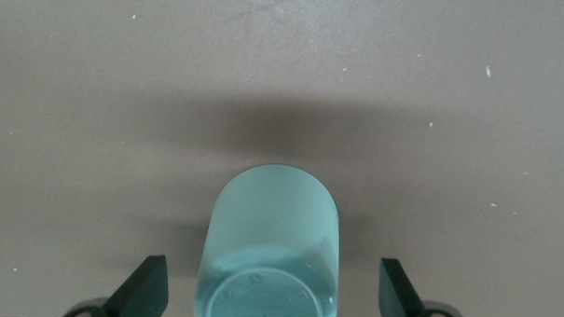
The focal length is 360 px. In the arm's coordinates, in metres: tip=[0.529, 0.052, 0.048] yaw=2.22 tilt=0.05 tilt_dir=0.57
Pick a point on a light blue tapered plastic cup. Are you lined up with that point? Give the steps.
Light blue tapered plastic cup: at (266, 297)
Going straight down, the gripper lands at: (276, 267)
Gap right in the image ≈ -0.002 m
Gap up in the image ≈ 0.005 m (measured in the arm's xy plane; from this camera angle, the point appears below the landing spot)
Image right, in the arm's axes = (cos(yaw), sin(yaw)) = (cos(2.22), sin(2.22)) = (-0.605, 0.797)
Image up, in the arm's axes = (-sin(yaw), cos(yaw)) = (-0.797, -0.605)
Move = gap right * image right + gap up * image up = -0.002 * (-0.605, 0.797) + 0.005 * (-0.797, -0.605) = (-0.003, -0.005) m
Target = tip + move = (0.529, 0.052) + (-0.003, -0.005) = (0.526, 0.047) m
Length of the move = sqrt((-0.003)^2 + (-0.005)^2) = 0.006 m
Lined up (within 0.02 m)? 0.006 < 0.02, so yes
